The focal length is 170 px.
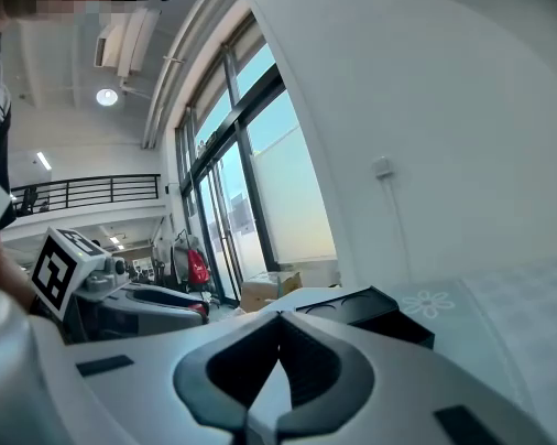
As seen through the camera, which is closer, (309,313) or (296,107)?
(309,313)

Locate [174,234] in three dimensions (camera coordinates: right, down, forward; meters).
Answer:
(-2.405, 0.245, 3.508)

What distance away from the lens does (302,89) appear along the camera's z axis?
0.962 meters

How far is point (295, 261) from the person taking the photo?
63.20 inches

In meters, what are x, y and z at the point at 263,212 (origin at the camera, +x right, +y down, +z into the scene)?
(-0.164, -0.116, 1.826)

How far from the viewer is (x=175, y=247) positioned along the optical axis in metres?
2.654

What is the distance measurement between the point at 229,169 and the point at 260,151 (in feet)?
2.093

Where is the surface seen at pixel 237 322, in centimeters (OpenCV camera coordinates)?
(-2.4, 5.8, 8.6)

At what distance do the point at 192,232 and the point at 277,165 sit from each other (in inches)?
105.47

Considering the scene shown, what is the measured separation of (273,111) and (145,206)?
411.1 cm

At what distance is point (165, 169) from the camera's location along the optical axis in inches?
143.49

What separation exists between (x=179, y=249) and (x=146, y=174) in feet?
9.745

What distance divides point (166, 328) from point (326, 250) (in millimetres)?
1357

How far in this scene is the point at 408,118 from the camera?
23.34 inches

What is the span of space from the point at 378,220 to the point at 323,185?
0.365 meters

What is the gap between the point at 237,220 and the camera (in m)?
2.189

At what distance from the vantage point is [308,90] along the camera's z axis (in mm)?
930

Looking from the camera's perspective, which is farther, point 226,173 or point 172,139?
point 172,139

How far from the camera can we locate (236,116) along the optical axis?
6.000 feet

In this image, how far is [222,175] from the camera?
2.352 metres

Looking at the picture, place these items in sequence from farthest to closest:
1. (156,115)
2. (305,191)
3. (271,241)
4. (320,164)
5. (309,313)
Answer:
(156,115) > (271,241) > (305,191) > (320,164) > (309,313)

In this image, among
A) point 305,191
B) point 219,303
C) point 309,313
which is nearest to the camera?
point 309,313

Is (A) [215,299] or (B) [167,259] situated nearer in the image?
(A) [215,299]
